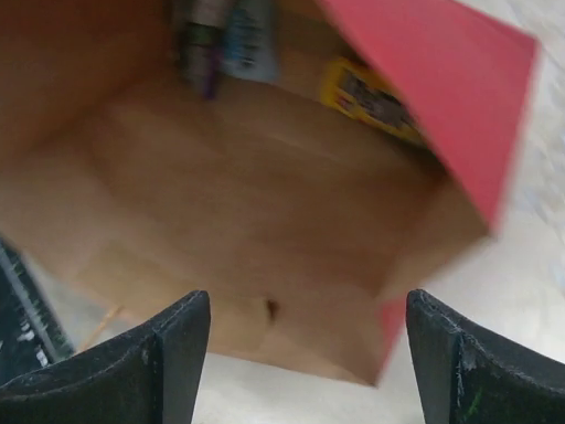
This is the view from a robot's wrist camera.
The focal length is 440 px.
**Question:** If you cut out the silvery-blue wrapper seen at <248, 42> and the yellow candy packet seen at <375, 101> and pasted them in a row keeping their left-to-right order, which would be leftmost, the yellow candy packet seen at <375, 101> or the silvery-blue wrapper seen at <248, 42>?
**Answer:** the silvery-blue wrapper

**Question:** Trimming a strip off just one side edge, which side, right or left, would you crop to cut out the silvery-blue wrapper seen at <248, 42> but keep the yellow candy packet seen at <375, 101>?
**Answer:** left

